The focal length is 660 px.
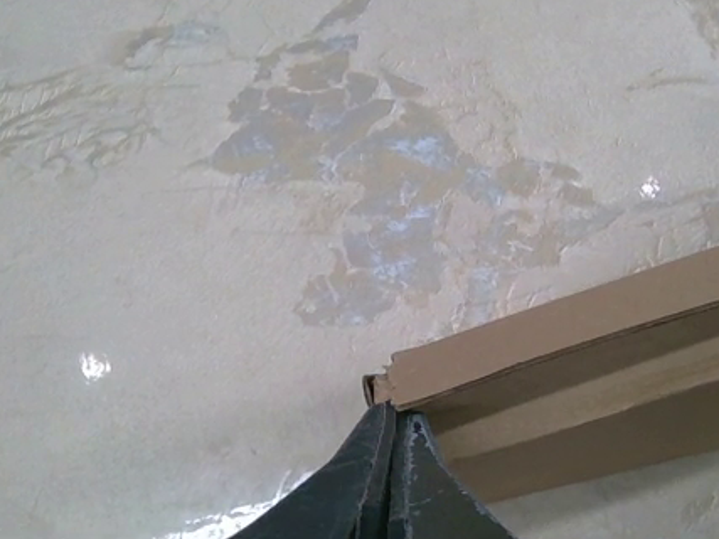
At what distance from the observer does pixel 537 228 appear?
0.845 feet

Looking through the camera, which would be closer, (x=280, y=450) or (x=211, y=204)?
(x=280, y=450)

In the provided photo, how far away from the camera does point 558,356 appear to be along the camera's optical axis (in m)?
0.147

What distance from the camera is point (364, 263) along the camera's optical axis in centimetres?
26.3

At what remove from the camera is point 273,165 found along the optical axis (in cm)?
29.1

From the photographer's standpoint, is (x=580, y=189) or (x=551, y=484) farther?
(x=580, y=189)

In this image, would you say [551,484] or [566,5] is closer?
[551,484]

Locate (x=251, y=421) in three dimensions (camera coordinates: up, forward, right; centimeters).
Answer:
(-5.6, 24.2, -3.9)

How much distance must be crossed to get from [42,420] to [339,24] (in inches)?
8.44

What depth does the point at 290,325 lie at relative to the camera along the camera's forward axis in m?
0.257

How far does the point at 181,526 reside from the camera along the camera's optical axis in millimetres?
230

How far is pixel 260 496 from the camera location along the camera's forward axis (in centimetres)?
23.0

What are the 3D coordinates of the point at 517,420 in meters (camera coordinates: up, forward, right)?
(-0.037, 0.155, 0.039)

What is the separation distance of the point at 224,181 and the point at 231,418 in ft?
0.342

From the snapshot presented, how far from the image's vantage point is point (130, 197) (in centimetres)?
29.6

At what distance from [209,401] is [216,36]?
0.590ft

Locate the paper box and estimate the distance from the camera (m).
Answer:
[645, 357], 0.150 m

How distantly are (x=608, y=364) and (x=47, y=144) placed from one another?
27.0cm
